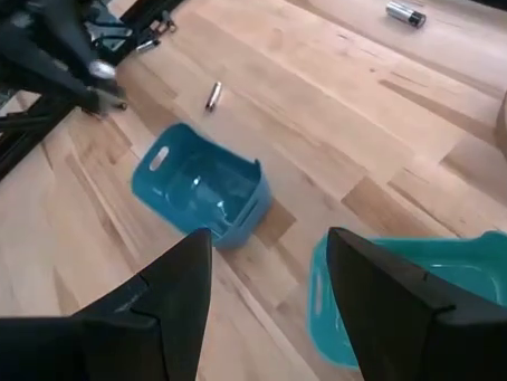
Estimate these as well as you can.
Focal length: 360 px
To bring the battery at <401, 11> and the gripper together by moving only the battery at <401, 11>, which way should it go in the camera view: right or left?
Left
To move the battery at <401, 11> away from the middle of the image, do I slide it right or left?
Right
